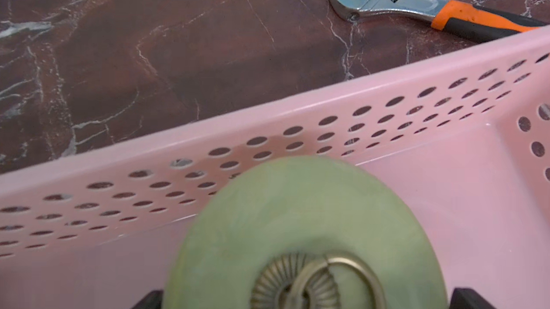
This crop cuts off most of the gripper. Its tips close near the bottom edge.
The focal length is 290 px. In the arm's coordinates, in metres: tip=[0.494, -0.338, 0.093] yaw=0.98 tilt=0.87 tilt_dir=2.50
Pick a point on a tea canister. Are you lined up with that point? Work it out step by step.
Tea canister: pixel (301, 233)
Spot straight below the gripper: (310, 301)
Offset right in the picture ≈ -0.004 m
Offset up in the picture ≈ 0.017 m
Picture right, in the arm's axes = (cos(yaw), sin(yaw)) = (cos(0.98), sin(0.98)) = (0.557, 0.830)
Picture up, in the arm's axes = (-sin(yaw), cos(yaw)) = (-0.830, 0.557)
Move = offset right × picture right + offset up × picture up = -0.004 × (0.557, 0.830) + 0.017 × (-0.830, 0.557) = (-0.016, 0.006) m
Goal = tip + move = (0.494, -0.338) + (-0.016, 0.006) = (0.478, -0.332) m
Distance to move = √((-0.016)² + 0.006²) = 0.017 m
Lined up (within 0.02 m)? 0.017 < 0.02, so yes
